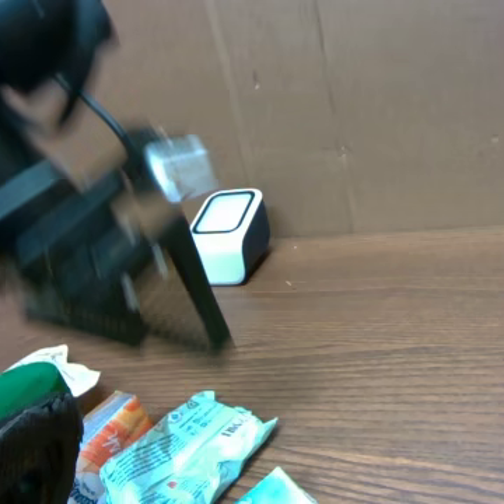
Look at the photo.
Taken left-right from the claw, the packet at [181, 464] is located 0.09 metres left.
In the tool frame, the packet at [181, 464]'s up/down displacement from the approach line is 0.19 metres down.
